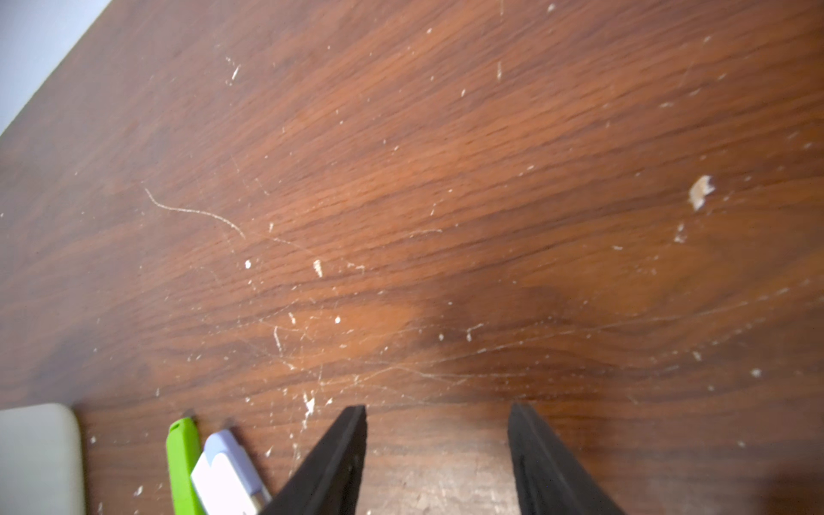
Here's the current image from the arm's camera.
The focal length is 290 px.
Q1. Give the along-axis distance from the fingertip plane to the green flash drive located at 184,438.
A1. Approx. 5.1 centimeters

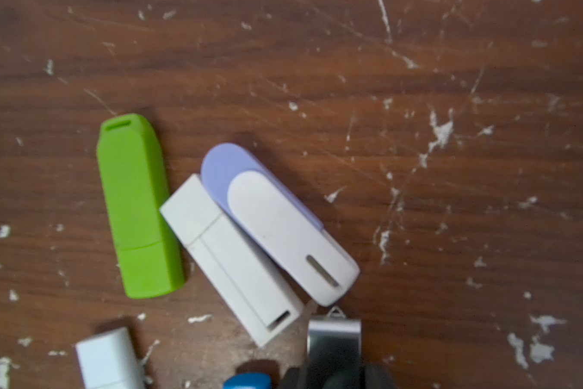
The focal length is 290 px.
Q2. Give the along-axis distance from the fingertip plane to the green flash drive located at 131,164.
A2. Approx. 3.6 centimeters

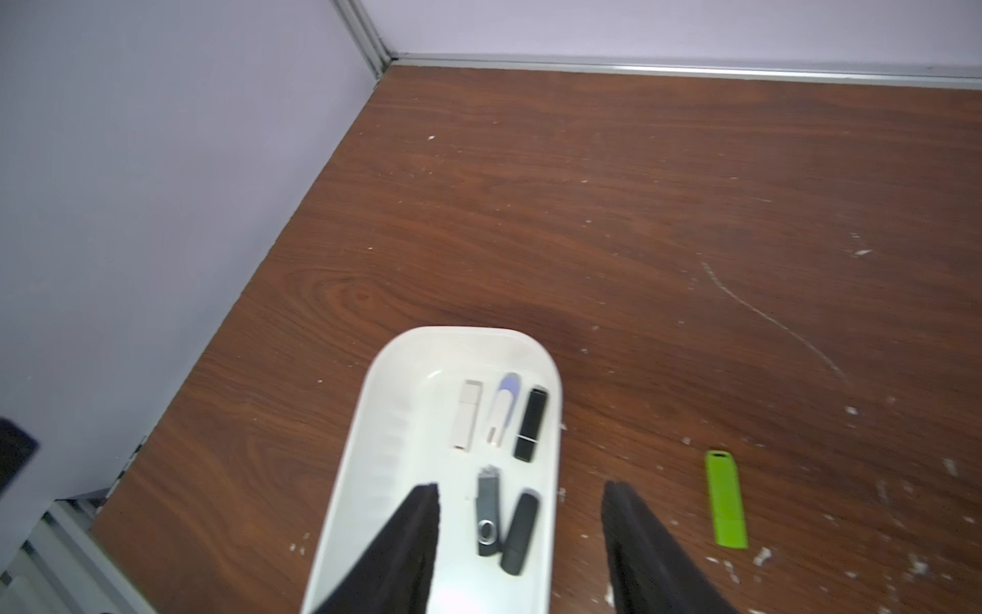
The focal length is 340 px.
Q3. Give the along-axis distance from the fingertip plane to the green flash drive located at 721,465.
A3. Approx. 12.6 centimeters

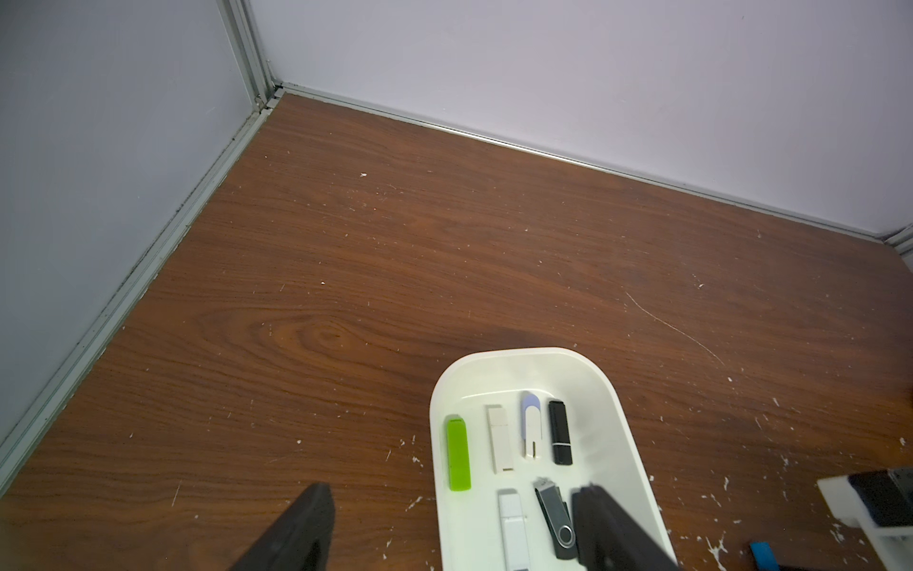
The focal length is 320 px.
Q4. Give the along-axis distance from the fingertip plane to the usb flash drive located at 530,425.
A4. Approx. 16.6 centimeters

